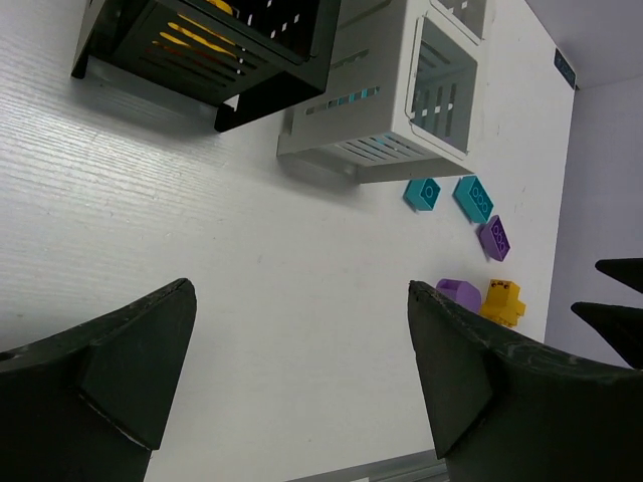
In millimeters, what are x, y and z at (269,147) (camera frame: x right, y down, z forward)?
(-39, -85, 345)

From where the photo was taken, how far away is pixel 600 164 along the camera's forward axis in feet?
2.57

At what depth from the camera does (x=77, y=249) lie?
0.843 feet

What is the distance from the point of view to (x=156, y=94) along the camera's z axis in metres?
0.28

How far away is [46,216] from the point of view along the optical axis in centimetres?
24.5

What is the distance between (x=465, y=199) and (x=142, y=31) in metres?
0.43

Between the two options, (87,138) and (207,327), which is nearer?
(87,138)

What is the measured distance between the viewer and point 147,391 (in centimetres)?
10.8

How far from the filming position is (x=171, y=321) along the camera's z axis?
0.13 metres

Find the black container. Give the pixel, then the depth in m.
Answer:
(191, 45), 0.209 m

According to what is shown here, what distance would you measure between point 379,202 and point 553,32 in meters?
0.55

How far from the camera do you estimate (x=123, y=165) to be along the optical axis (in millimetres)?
272

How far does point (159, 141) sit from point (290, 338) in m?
0.20

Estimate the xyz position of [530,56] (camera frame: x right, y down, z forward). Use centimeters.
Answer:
(36.5, -31.6, 65.5)

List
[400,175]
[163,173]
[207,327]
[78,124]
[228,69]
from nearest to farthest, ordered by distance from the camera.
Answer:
[228,69] → [78,124] → [163,173] → [207,327] → [400,175]

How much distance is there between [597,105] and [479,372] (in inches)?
38.07

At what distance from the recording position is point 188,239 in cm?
30.4

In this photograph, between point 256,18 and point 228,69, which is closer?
point 228,69

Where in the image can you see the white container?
(402, 90)
